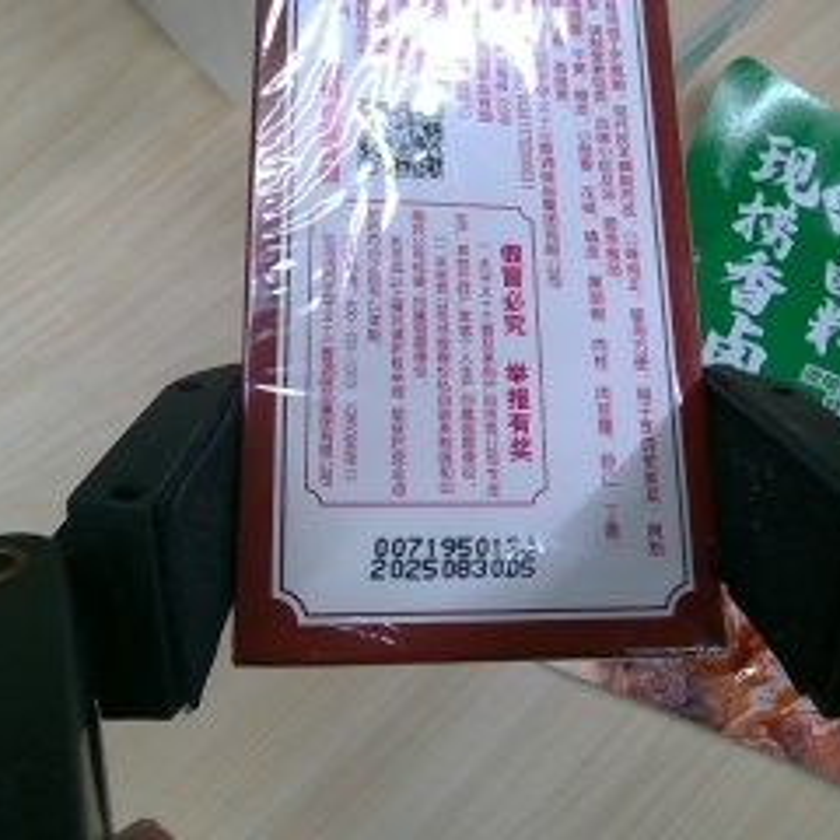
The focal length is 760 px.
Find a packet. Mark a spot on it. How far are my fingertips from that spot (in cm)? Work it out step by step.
Where the fingertips would meet: at (495, 463), depth ~ 11.2 cm
Packet: at (474, 498), depth ~ 8.3 cm
Ahead = object depth - fingertip depth = 8.3 - 11.2 = -2.9 cm
Right of the fingertips ~ -0.5 cm
Down from the fingertips ~ 0.2 cm
Distance = sqrt(ahead**2 + right**2 + down**2) = sqrt((-2.9)**2 + (-0.5)**2 + 0.2**2) = 2.9 cm
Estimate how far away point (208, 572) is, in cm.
7.7
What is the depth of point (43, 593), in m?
0.063
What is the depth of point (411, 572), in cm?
8.1
